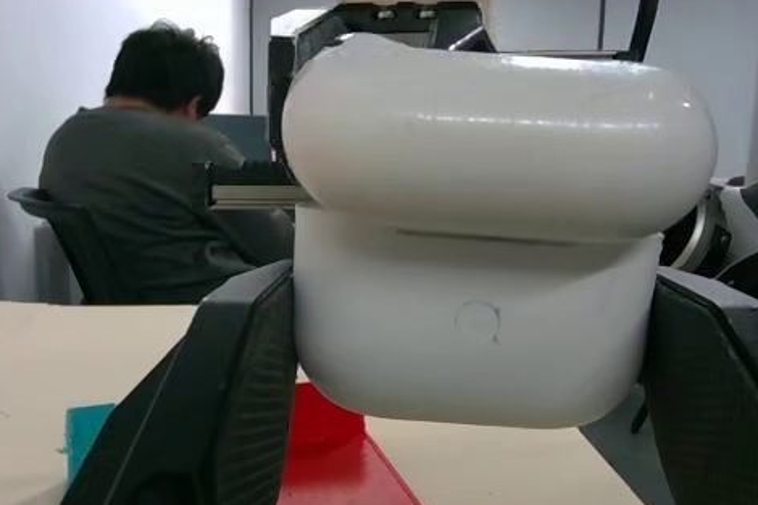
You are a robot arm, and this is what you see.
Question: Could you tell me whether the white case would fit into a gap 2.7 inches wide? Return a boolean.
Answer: True

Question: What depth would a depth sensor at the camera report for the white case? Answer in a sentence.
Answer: That's 3 inches.

